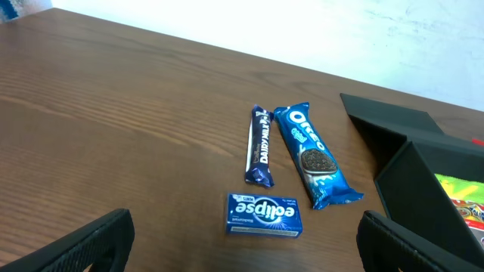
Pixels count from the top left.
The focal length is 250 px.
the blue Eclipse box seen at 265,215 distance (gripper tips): 159 millimetres
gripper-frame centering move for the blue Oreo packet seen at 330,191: right by 96 millimetres; down by 101 millimetres
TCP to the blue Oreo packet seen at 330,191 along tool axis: 145 millimetres
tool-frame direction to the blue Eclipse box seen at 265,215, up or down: down
